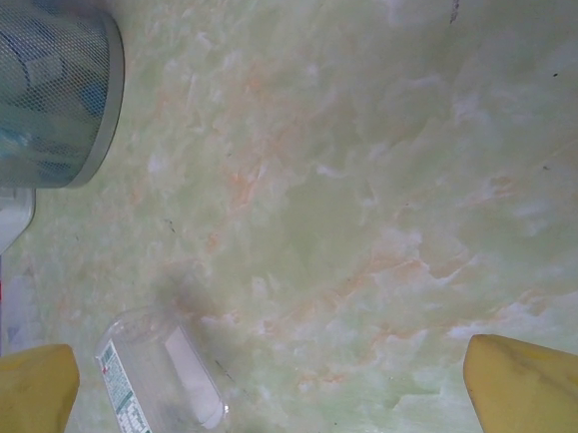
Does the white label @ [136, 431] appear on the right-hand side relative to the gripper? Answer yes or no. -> No.
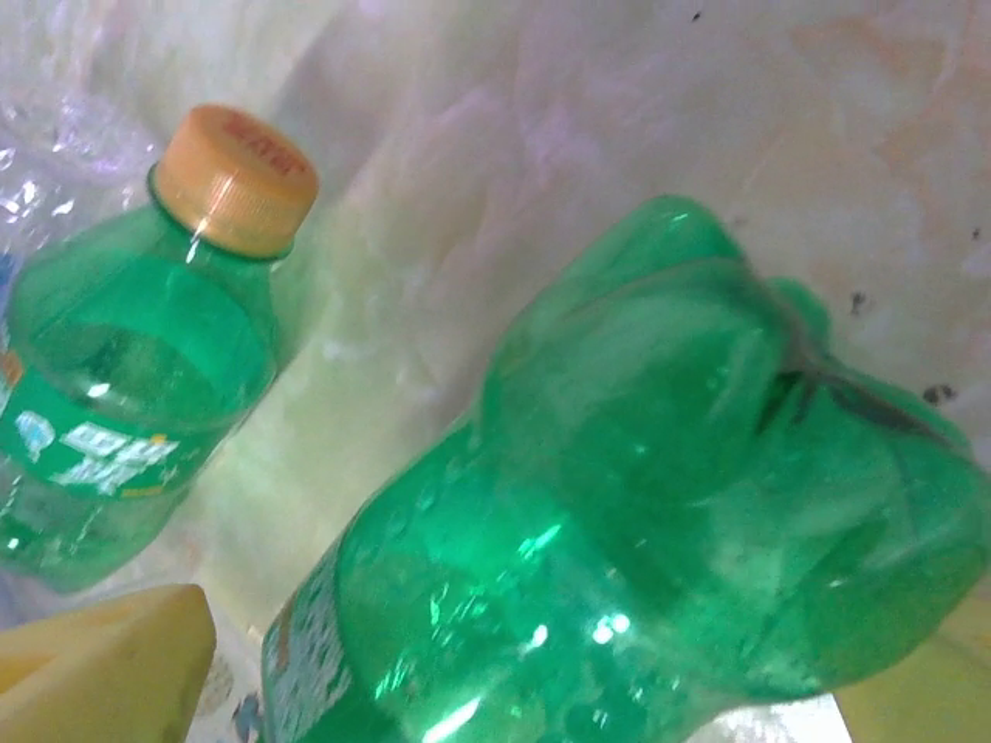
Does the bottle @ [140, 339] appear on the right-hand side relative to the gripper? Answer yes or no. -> No.
